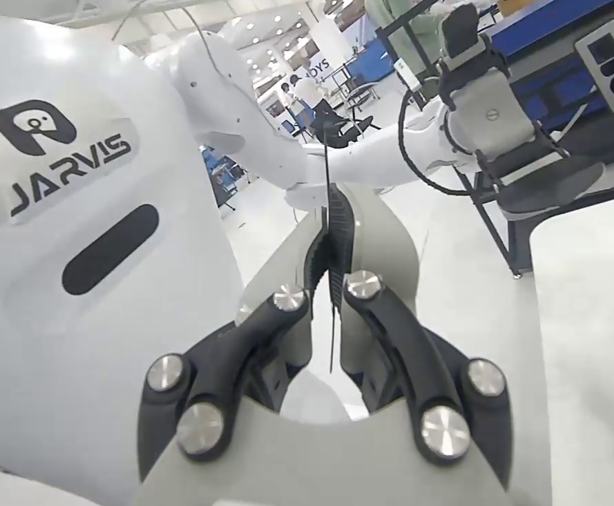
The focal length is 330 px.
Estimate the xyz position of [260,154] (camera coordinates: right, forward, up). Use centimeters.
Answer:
(-5.8, 44.3, 13.5)

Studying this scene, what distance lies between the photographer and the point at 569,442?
1.061ft

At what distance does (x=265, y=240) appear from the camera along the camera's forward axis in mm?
3319

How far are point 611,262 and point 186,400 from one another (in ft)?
1.82

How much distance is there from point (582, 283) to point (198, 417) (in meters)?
0.53

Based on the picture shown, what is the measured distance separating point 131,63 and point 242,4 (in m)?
5.86

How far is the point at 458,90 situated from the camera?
217 millimetres

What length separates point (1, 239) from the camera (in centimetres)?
15.3

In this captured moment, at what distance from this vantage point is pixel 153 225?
0.23 m

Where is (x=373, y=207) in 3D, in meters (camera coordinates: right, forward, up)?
(0.023, 0.106, 0.015)

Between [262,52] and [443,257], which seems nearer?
[443,257]

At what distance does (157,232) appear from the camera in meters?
0.23

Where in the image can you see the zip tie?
(326, 160)

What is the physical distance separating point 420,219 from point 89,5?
4465 millimetres

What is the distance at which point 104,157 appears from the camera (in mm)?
187

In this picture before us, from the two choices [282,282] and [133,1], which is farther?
[133,1]

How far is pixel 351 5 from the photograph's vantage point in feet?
15.15

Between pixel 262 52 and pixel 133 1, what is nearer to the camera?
pixel 133 1
